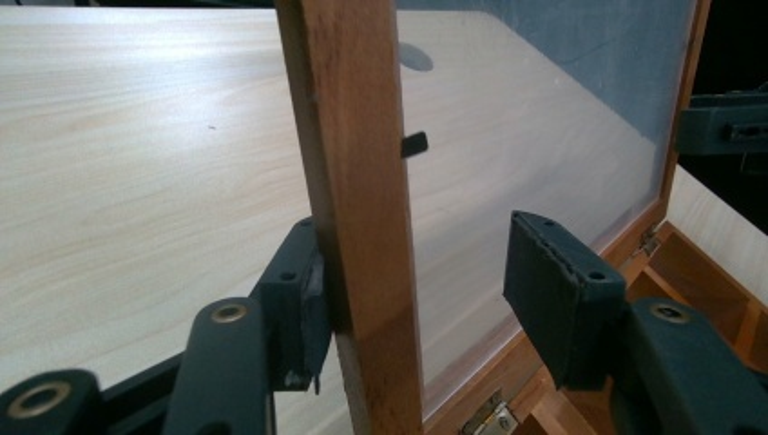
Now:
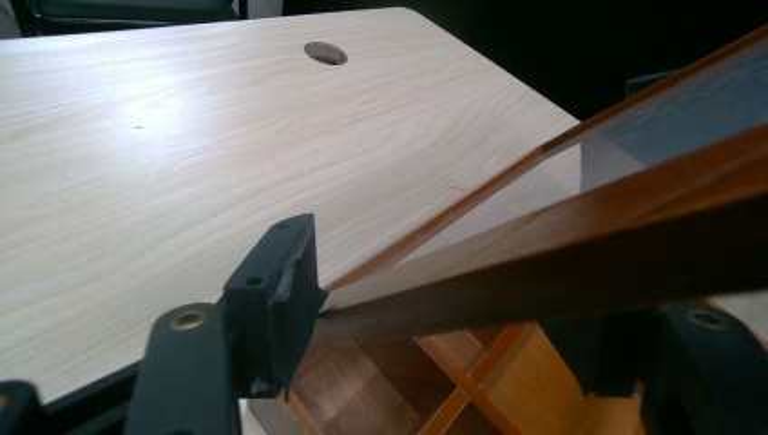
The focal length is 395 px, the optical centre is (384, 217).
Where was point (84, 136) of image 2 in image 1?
[150, 134]
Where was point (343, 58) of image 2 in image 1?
[429, 64]
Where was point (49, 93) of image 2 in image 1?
[114, 76]
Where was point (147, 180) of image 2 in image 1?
[221, 197]
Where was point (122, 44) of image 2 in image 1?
[195, 24]
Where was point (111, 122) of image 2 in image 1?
[181, 118]
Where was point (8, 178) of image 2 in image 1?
[61, 182]
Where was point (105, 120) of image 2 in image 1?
[175, 115]
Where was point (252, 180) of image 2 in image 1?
hidden
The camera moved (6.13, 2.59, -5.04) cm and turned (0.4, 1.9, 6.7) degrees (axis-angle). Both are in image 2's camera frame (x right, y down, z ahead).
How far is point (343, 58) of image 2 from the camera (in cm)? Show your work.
Match in image 1: (429, 64)
Lens distortion: small
Corrected for the turn = (429, 64) rotated by (-0.4, -1.9, -6.7) degrees = (398, 64)
Parallax in x = 398 - 343 = 55 px
Pixels from centre = 398 - 384 = 14 px
Depth = (focal length * move right - pixels from centre * move ahead) / parallax = (395 * 6.13 - 14 * (-5.04)) / 55 = (2421.35 - (-70.56)) / 55 = 2491.91 / 55 = 45.3 cm
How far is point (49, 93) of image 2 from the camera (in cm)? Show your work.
Match in image 1: (114, 76)
Lens distortion: small
Corrected for the turn = (114, 76) rotated by (-0.4, -1.9, -6.7) degrees = (80, 110)
Parallax in x = 80 - 49 = 31 px
Pixels from centre = 80 - 384 = -304 px
Depth = (focal length * move right - pixels from centre * move ahead) / parallax = (395 * 6.13 - (-304) * (-5.04)) / 31 = (2421.35 - 1532.16) / 31 = 889.19 / 31 = 28.7 cm
